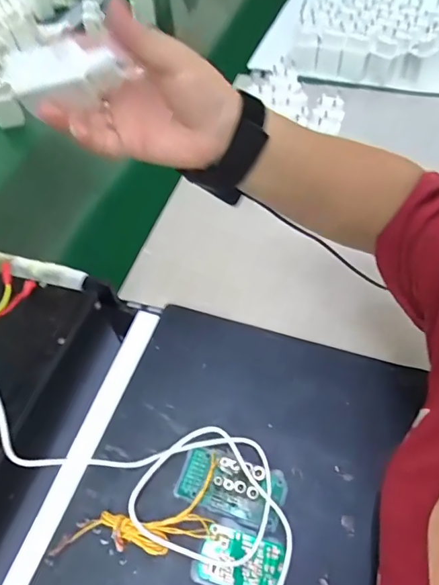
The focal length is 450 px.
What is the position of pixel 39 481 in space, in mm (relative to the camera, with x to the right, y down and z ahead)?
(-134, 141, 332)

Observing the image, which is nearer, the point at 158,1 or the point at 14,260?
the point at 14,260

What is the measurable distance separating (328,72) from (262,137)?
0.524 metres

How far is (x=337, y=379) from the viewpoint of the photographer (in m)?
0.409

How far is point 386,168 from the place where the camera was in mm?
351

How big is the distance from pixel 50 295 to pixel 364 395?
11.34 inches

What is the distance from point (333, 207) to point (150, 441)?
25.1 cm

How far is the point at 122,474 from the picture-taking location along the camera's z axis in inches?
14.53

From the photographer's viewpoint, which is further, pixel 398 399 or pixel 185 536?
pixel 398 399

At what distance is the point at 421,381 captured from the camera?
40.2 cm

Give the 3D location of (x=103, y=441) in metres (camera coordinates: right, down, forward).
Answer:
(-0.100, 0.130, 0.387)

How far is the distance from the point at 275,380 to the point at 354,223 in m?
0.156

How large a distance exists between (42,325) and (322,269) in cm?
26.1

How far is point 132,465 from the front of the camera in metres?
0.370

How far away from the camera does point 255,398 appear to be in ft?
1.331

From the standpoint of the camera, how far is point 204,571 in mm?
323

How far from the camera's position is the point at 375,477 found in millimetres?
357

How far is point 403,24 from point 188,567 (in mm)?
743

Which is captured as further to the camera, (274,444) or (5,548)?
(274,444)

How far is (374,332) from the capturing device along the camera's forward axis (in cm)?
47.6

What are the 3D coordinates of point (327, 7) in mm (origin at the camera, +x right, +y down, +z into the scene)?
(175, -460, 743)

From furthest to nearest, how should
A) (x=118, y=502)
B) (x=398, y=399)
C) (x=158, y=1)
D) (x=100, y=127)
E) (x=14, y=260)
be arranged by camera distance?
(x=158, y=1) → (x=14, y=260) → (x=398, y=399) → (x=118, y=502) → (x=100, y=127)

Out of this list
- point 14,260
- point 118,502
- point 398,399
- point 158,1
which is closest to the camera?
point 118,502
